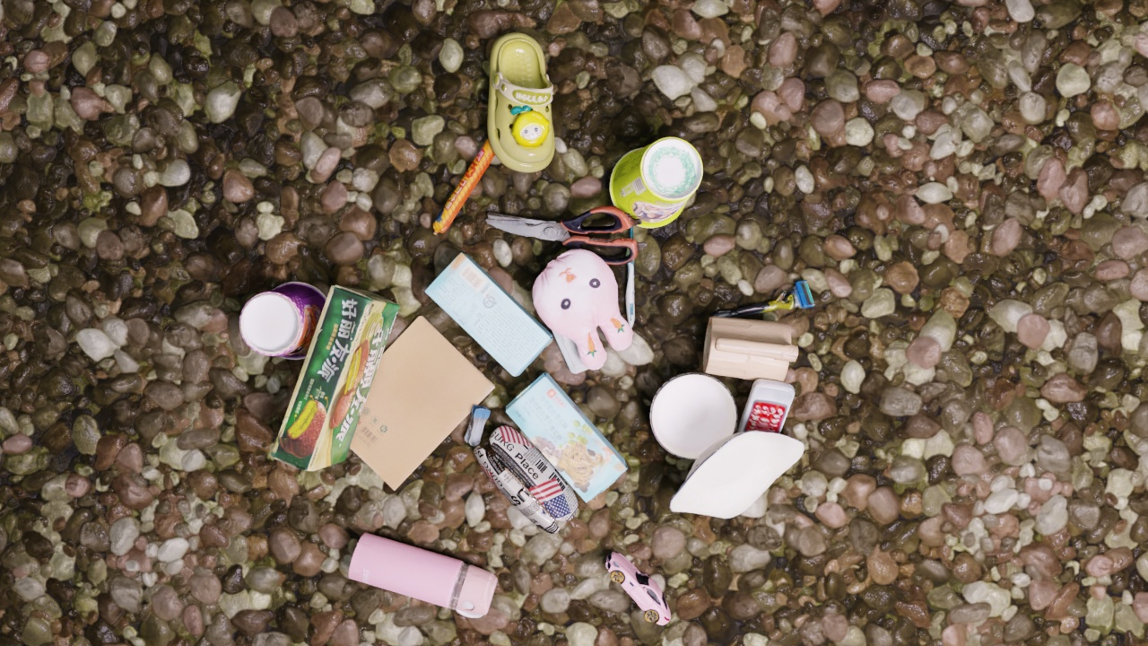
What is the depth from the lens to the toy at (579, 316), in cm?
110.9
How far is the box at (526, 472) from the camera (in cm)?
113.9
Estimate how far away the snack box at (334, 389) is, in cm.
110.1
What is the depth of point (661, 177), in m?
1.015
